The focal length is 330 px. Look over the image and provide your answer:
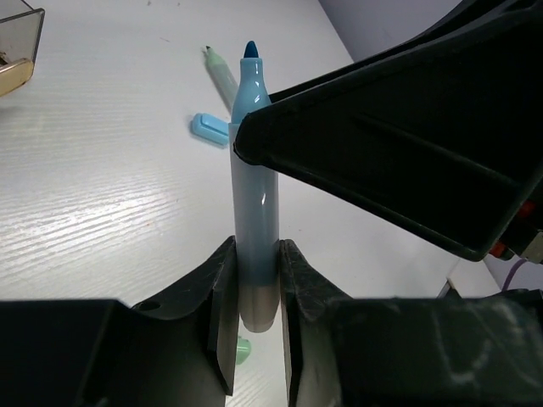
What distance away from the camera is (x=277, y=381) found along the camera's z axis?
11.29 inches

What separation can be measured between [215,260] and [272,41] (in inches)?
19.26

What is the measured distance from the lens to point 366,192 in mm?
98

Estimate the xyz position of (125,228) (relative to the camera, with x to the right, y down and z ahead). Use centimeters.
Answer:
(-11.5, 1.6, 25.6)

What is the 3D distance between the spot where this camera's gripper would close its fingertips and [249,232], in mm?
32

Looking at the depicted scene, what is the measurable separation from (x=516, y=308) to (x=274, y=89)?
465mm

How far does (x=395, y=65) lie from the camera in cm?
8.6

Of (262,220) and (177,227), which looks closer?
(262,220)

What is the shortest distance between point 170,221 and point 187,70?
18.6cm

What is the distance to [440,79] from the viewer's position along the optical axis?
3.37 inches

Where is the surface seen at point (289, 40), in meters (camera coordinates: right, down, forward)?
(0.027, -0.282, 0.554)

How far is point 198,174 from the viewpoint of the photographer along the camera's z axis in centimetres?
32.1

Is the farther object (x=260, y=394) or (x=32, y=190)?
(x=260, y=394)

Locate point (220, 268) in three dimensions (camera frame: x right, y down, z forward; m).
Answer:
(-0.017, 0.019, 0.105)

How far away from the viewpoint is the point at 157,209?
0.915ft

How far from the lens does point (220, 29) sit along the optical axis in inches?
17.31

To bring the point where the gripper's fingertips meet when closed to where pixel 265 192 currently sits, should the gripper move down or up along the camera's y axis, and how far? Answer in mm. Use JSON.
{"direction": "up", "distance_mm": 22}

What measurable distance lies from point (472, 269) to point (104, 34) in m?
0.700

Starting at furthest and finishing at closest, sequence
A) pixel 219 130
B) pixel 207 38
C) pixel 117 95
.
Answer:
pixel 207 38 → pixel 219 130 → pixel 117 95

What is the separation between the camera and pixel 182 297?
0.081 metres

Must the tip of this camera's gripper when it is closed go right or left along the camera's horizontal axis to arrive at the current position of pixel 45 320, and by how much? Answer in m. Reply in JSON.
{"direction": "left", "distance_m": 0.018}

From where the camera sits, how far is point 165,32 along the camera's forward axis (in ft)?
1.216

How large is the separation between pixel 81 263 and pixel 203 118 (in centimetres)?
17.6

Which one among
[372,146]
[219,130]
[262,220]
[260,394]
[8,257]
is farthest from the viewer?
[219,130]

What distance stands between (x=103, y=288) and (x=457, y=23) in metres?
0.247

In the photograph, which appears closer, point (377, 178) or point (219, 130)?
point (377, 178)

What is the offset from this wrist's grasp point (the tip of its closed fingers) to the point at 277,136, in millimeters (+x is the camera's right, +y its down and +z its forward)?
(7, -37, -51)
